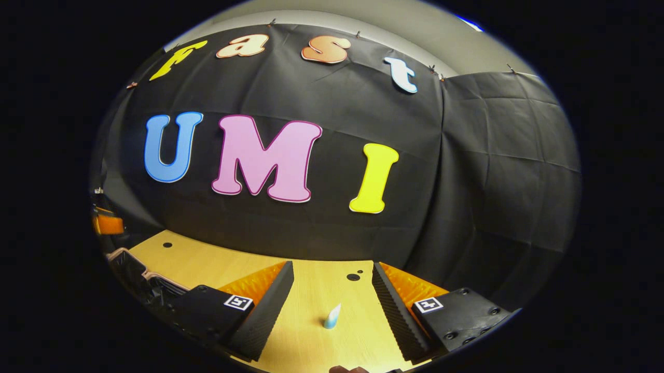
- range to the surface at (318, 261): 0.67 metres
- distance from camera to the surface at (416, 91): 0.61 metres
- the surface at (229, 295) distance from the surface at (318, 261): 0.68 metres
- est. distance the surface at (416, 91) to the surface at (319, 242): 0.92 metres
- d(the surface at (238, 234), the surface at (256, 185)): 0.25 metres
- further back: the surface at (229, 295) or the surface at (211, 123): the surface at (211, 123)
